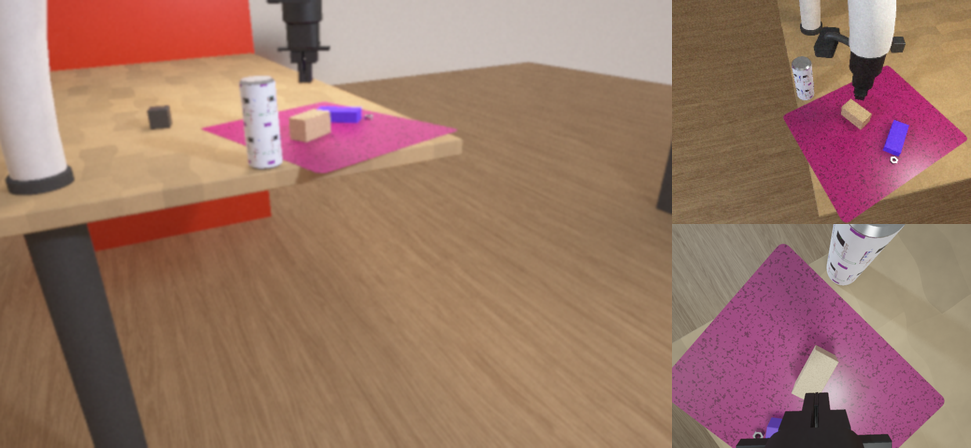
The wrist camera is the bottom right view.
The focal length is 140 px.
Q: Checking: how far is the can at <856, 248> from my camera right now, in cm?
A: 11.2 centimeters
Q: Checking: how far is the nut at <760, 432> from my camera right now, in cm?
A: 23.7 centimeters
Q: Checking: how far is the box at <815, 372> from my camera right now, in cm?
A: 19.5 centimeters
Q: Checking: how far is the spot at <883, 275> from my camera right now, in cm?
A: 22.4 centimeters
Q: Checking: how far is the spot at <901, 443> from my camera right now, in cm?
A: 25.6 centimeters
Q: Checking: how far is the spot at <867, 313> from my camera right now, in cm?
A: 23.0 centimeters
